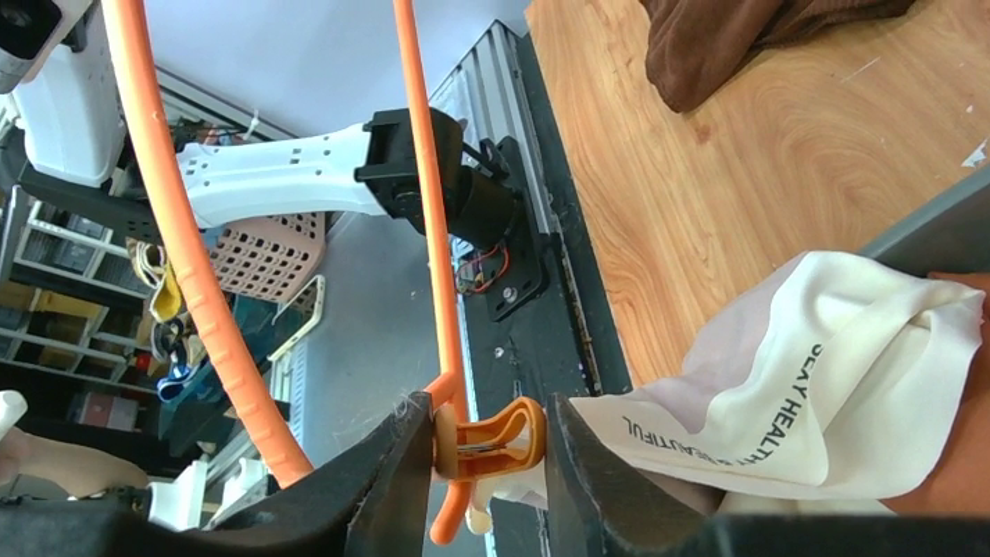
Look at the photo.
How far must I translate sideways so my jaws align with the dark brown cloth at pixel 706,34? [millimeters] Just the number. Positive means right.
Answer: 137
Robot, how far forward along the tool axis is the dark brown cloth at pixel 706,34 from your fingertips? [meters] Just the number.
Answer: 0.343
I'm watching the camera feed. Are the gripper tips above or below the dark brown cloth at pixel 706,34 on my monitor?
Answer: below
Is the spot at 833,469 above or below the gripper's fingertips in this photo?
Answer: below
